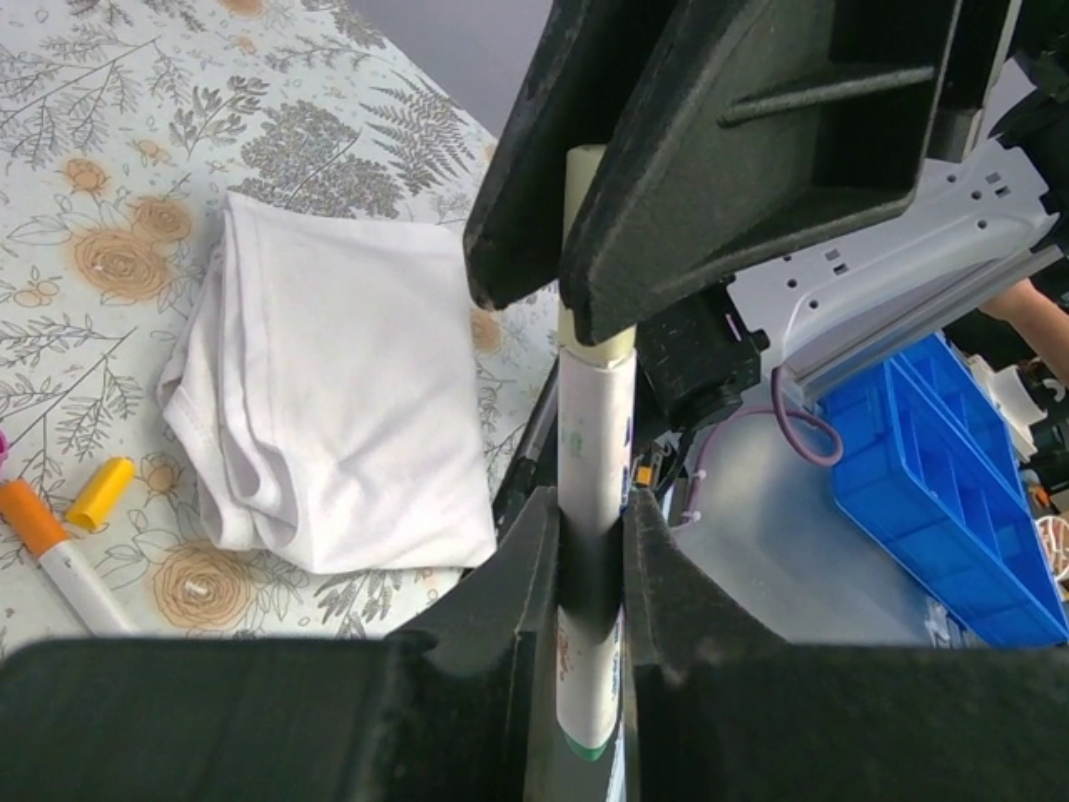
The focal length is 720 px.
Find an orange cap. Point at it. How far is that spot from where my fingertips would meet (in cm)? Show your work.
Where the fingertips would meet: pixel (591, 502), depth ≈ 14.9 cm
Orange cap: pixel (27, 517), depth ≈ 27.4 cm
Ahead = object depth - fingertip depth = 27.4 - 14.9 = 12.5 cm
Right of the fingertips ≈ -22.0 cm
Down from the fingertips ≈ 2.3 cm
Distance = √(ahead² + right² + down²) = √(12.5² + (-22.0)² + 2.3²) = 25.4 cm
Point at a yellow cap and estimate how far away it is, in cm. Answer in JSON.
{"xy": [87, 513], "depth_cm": 28.6}
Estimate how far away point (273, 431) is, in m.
0.348
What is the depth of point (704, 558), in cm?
55.7
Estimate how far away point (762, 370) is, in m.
0.450
